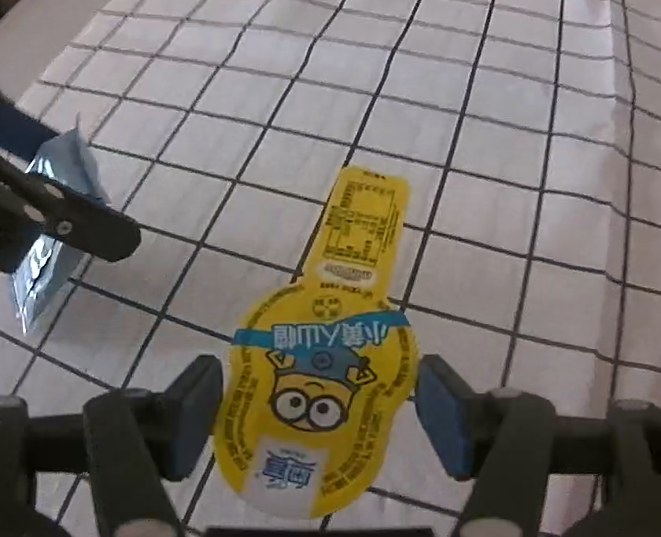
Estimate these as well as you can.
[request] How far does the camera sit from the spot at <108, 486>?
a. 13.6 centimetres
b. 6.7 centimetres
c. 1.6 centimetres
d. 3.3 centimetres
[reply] b
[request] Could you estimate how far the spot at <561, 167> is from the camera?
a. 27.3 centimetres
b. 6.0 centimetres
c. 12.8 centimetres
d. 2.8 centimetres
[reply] a
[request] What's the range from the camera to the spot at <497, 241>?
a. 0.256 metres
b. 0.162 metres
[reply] a
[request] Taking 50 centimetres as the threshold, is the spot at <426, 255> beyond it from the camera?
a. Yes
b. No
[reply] b
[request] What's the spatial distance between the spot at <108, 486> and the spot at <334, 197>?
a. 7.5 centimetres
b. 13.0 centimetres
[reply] b
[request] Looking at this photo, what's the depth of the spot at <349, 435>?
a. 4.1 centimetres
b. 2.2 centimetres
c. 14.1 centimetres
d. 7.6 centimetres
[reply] c
